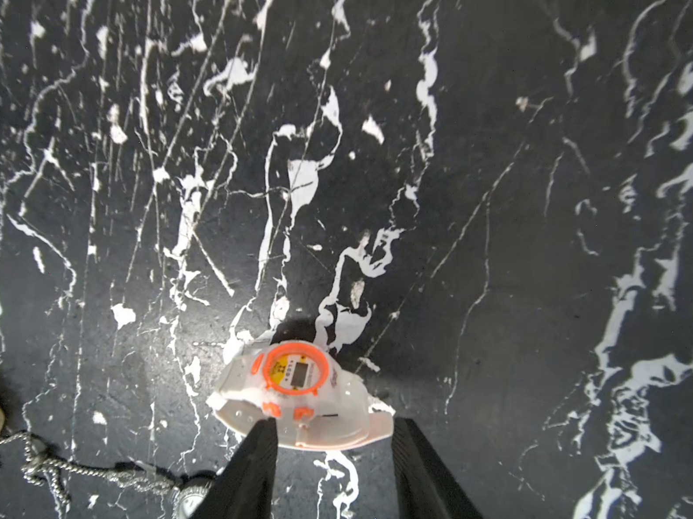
the orange bezel near (296, 386) side relative to gripper (left/right): left
the orange bezel near (296, 386) above/below tool axis (wrist cam) (centimetres): up by 0.2
gripper approach offset of the orange bezel near (296, 386) (centimetres): 1.5
